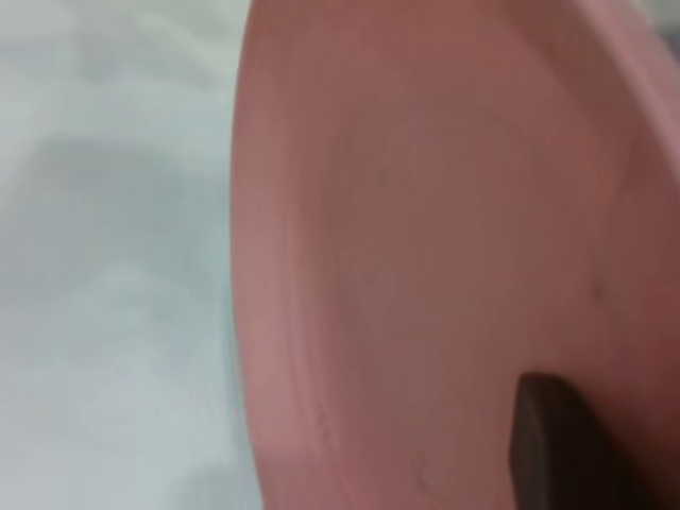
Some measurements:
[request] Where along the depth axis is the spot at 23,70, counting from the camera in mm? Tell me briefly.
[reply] It's about 416 mm away.
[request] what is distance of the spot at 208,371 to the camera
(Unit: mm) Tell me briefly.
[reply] The spot at 208,371 sits about 385 mm away.
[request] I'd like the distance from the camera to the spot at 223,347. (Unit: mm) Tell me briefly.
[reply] The depth is 391 mm.
